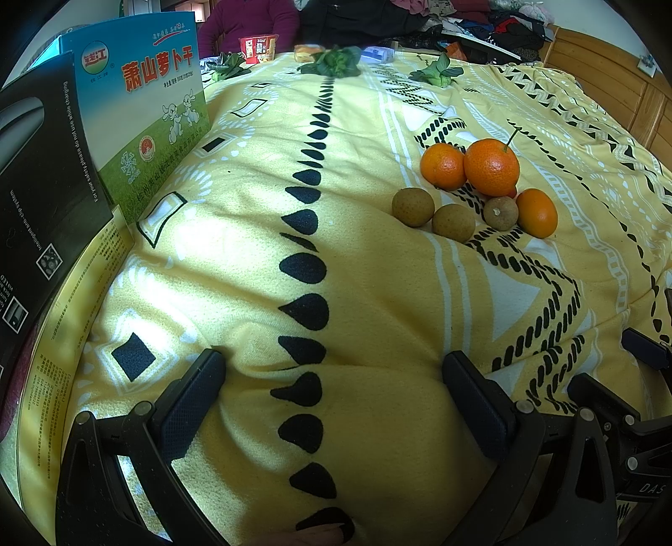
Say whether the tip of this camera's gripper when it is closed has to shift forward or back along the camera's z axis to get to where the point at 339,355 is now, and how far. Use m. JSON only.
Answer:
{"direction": "back", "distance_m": 0.042}

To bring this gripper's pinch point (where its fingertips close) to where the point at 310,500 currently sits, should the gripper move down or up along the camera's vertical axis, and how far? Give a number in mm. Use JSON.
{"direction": "down", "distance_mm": 32}

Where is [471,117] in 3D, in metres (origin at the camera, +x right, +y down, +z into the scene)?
(0.193, -0.231, 0.276)

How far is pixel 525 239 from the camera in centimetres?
14.0

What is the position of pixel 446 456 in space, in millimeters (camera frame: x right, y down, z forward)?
(37, 60, 67)

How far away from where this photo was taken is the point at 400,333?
95mm

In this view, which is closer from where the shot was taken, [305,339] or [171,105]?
[305,339]

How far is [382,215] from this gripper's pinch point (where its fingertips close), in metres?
0.074

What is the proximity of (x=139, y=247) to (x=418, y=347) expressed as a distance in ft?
0.518

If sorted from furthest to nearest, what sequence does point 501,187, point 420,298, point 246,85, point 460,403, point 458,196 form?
1. point 246,85
2. point 458,196
3. point 501,187
4. point 420,298
5. point 460,403

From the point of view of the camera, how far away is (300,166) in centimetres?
16.3

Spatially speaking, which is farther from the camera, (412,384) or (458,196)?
(458,196)

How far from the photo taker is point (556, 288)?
101mm

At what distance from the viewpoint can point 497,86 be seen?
0.525 metres

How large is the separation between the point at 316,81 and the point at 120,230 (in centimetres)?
36.4

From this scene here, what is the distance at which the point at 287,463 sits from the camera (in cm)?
6.5

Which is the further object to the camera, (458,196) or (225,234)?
(458,196)

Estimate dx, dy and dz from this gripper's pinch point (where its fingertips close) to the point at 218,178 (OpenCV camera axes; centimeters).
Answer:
(-7.3, -9.8, 1.0)

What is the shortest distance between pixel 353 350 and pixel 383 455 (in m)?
0.038

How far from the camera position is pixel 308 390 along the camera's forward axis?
0.262 ft

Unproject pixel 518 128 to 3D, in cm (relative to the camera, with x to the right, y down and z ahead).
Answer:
(29.0, -24.1, 28.1)

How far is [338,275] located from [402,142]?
175 mm

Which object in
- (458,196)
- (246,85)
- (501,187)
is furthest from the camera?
(246,85)

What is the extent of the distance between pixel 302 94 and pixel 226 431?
33.3 cm

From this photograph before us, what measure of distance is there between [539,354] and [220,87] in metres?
0.543

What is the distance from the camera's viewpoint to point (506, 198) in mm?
145

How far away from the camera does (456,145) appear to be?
0.201 m
